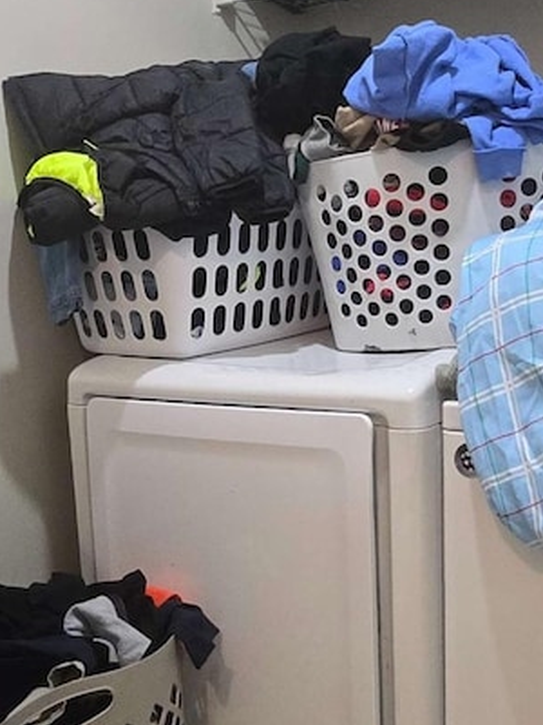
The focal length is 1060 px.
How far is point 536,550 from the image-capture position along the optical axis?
45.8 inches

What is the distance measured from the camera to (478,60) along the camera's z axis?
1330mm

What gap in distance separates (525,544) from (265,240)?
62 cm

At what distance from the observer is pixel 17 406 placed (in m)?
1.59

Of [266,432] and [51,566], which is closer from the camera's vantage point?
[266,432]

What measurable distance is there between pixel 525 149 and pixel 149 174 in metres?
0.48

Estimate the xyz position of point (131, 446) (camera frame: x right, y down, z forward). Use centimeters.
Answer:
(-19, 12, 147)

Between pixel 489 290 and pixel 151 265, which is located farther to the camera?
pixel 151 265

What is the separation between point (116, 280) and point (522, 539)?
681 mm

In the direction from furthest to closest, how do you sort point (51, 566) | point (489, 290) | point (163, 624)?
point (51, 566)
point (163, 624)
point (489, 290)

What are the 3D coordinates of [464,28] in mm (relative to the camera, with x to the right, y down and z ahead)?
(340, -585, 1893)

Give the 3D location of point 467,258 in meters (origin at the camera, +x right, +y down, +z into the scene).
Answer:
(0.23, -0.12, 1.22)

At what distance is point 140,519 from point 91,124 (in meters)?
0.54

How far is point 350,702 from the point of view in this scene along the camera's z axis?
4.30ft

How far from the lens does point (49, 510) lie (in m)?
1.64

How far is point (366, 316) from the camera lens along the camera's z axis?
1.45 metres

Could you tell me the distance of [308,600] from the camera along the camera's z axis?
1330mm

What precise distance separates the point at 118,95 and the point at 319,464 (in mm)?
575

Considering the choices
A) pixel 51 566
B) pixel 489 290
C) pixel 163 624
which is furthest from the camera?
pixel 51 566

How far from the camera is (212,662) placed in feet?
4.70

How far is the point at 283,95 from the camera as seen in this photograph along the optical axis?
144 centimetres

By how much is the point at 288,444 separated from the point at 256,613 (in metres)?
0.24

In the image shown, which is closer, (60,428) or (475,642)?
(475,642)
